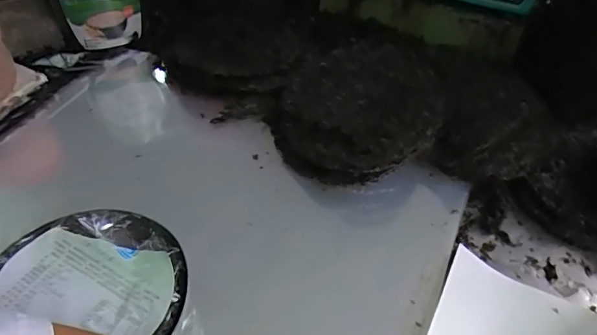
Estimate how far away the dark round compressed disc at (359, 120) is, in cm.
59.2
